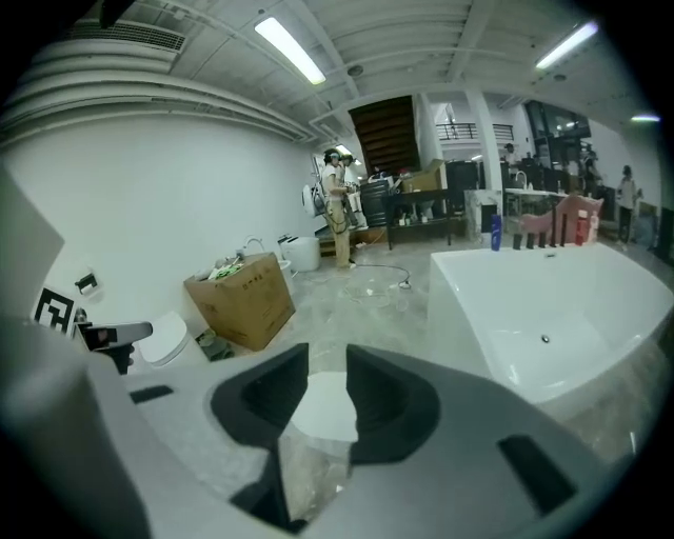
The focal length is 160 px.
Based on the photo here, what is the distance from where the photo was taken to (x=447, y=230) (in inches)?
95.12

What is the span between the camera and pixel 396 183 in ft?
8.07

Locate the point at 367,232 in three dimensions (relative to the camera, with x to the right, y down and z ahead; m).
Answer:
(0.737, -0.731, 2.982)

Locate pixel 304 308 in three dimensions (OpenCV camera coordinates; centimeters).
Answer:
(-24.0, 39.4, 157.6)

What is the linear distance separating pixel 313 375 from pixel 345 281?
117.4 centimetres

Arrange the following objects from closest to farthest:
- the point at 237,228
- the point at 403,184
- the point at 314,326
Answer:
the point at 314,326, the point at 237,228, the point at 403,184

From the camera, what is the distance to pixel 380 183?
2629 millimetres

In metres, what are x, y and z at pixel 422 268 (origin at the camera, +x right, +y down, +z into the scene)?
(1.091, -0.012, 1.693)

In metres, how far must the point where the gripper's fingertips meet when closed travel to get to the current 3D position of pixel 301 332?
1.27

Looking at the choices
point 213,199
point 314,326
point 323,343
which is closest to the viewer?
point 323,343

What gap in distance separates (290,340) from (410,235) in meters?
2.60

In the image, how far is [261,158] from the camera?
2.17 metres

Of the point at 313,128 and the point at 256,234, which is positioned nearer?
the point at 256,234

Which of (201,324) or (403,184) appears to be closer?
(201,324)

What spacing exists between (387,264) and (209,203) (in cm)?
229.5

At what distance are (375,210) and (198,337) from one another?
3280 mm

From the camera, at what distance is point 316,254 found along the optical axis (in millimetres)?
2435

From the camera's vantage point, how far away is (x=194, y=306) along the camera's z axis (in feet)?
4.33

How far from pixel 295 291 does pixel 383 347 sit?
4.338 ft

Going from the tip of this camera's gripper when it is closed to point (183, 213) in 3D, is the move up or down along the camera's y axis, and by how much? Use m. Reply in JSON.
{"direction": "up", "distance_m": 0.632}

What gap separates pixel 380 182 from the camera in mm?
2624

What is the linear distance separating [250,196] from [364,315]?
2.14 metres

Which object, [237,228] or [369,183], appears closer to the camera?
[237,228]

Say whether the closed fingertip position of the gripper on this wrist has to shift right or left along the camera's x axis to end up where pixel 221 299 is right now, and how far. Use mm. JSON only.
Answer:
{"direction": "left", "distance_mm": 728}

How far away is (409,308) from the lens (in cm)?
119.2

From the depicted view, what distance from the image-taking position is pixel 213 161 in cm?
146.8

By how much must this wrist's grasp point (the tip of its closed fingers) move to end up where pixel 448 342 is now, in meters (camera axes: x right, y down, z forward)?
(0.436, 0.209, 0.360)
